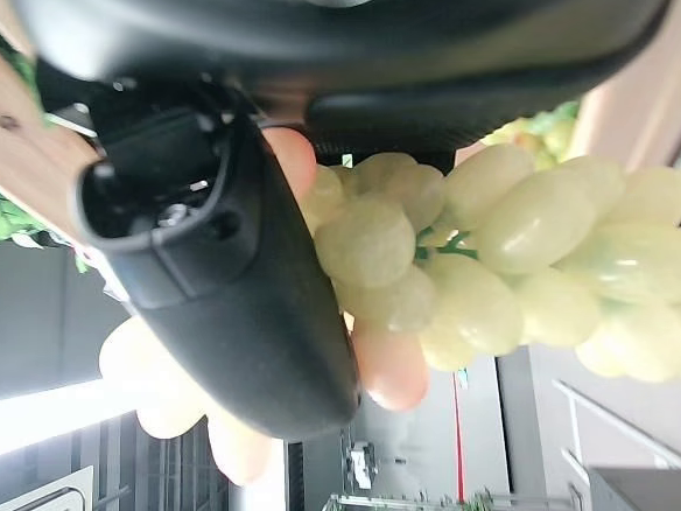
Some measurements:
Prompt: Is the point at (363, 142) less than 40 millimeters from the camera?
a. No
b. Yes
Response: a

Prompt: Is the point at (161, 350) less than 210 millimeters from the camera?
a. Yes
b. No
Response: a

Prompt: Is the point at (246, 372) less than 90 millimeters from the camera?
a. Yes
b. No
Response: a

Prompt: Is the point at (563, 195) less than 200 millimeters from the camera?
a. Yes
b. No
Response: a

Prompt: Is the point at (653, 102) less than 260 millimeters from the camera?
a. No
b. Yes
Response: b

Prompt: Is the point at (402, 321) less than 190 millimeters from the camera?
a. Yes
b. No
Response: a

